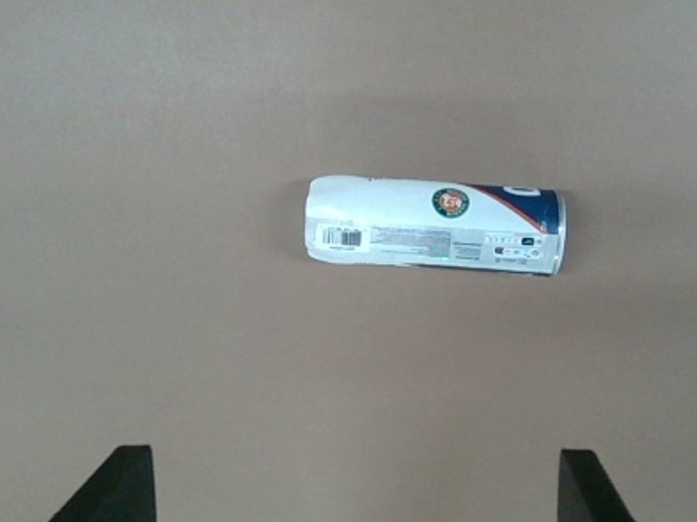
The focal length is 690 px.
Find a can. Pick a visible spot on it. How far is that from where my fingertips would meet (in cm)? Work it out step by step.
Where the fingertips would meet: pixel (356, 489), depth ≈ 16.4 cm
Can: pixel (364, 221), depth ≈ 55.6 cm
Ahead = object depth - fingertip depth = 55.6 - 16.4 = 39.2 cm
Right of the fingertips ≈ -1.8 cm
Down from the fingertips ≈ -6.9 cm
Distance = √(ahead² + right² + down²) = √(39.2² + (-1.8)² + (-6.9)²) = 39.8 cm
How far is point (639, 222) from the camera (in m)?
0.627
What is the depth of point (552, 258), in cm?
56.2
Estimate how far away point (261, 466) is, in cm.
67.0
